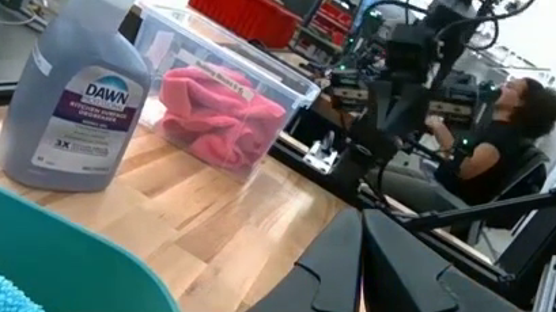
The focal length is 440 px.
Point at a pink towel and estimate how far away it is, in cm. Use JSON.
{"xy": [226, 122], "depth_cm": 59.6}
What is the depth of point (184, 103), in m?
0.593
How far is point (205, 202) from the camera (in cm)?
51.5
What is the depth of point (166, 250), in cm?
39.8
